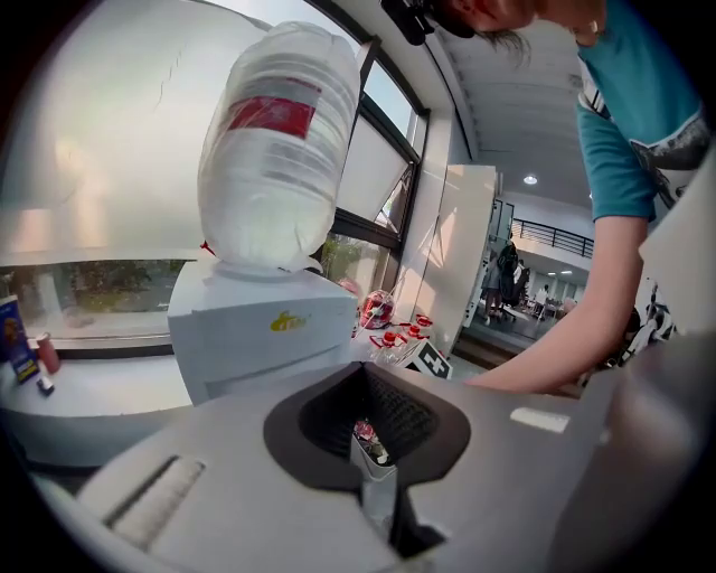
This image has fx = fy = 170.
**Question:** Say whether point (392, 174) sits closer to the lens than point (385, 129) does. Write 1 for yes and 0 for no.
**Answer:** 0

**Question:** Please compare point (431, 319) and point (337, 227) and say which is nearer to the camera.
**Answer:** point (337, 227)

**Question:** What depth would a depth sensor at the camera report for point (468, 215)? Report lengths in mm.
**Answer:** 1123

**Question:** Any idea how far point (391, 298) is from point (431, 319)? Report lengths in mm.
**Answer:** 422

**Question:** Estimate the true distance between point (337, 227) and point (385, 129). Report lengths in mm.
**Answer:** 831

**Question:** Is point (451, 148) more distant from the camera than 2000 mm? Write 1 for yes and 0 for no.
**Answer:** 0

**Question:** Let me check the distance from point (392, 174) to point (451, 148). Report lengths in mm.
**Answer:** 660

